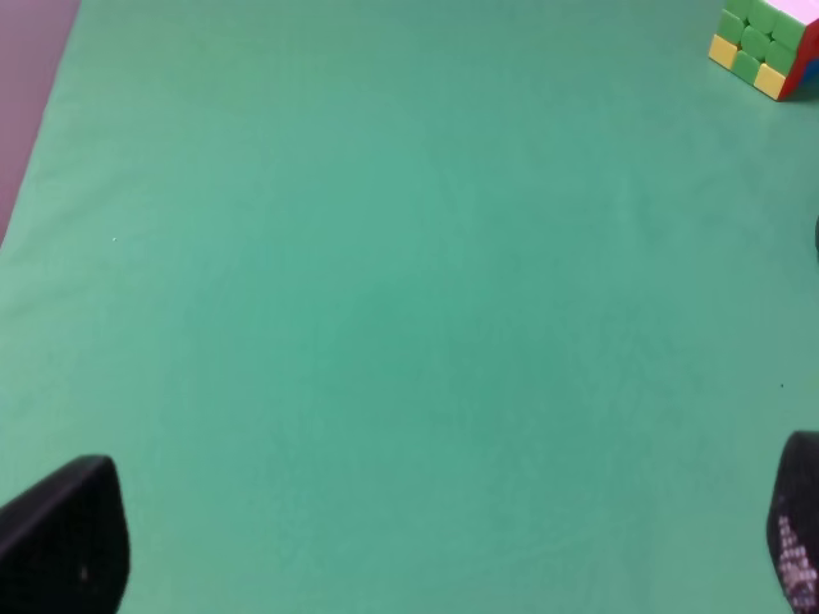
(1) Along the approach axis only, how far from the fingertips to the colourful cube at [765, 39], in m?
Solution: 0.373 m
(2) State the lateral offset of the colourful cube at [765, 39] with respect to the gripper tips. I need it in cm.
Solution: 20.0 cm to the right
